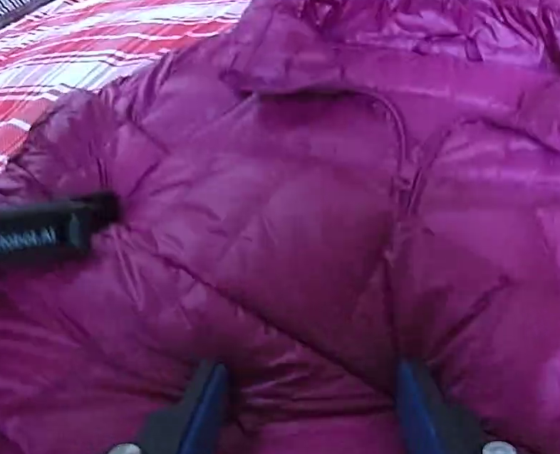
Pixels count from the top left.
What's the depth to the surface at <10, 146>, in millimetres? 298
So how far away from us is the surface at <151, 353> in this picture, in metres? 0.115
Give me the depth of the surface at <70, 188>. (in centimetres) 18.8
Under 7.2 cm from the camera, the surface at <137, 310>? No
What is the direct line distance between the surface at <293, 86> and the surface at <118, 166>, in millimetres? 89
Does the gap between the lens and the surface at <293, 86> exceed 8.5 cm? Yes
